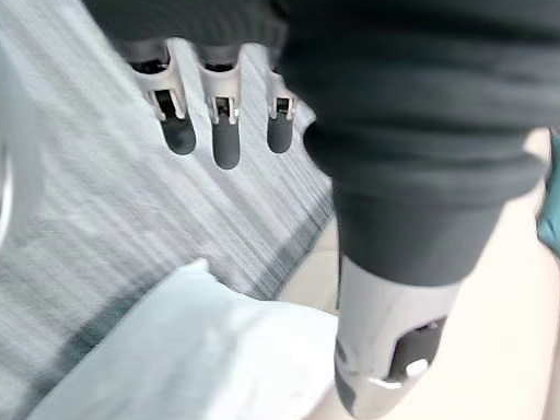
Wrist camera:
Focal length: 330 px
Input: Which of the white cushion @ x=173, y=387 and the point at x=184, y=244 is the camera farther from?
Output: point at x=184, y=244
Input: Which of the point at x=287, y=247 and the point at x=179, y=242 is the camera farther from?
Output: point at x=287, y=247
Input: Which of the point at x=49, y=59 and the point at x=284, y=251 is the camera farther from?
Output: point at x=284, y=251
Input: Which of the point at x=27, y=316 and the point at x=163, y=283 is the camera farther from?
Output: point at x=163, y=283
